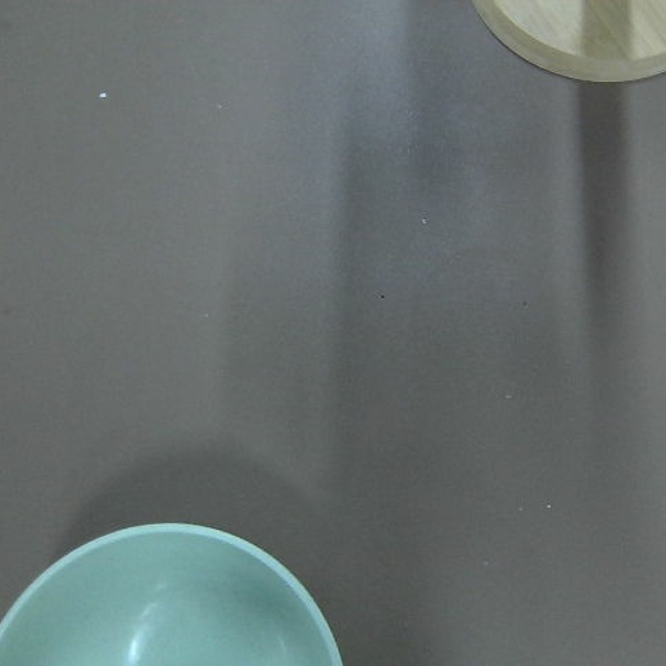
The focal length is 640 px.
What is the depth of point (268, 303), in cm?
31.5
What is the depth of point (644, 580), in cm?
28.9
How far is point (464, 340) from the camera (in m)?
0.31
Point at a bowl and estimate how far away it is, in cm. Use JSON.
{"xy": [172, 595], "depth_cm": 28.1}
